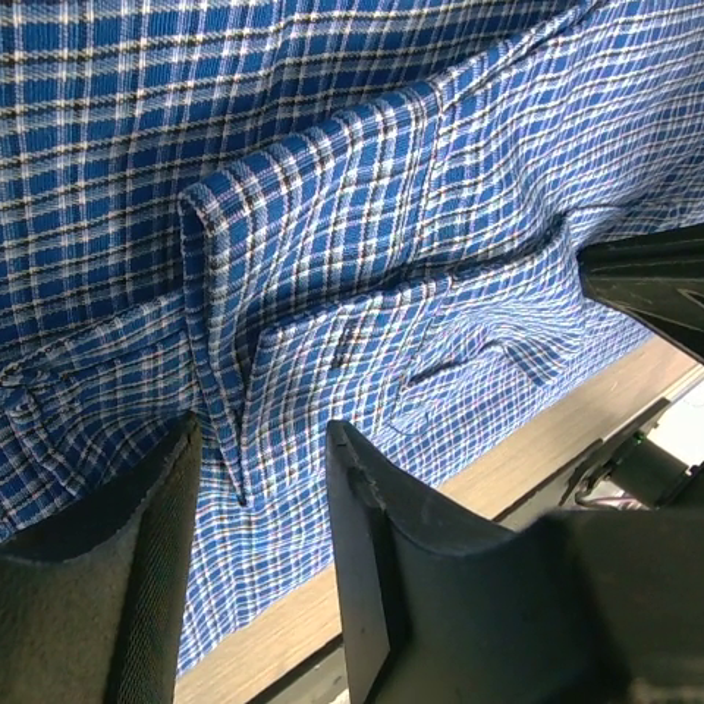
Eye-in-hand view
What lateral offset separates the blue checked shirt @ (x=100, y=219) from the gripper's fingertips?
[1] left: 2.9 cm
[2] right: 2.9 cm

1

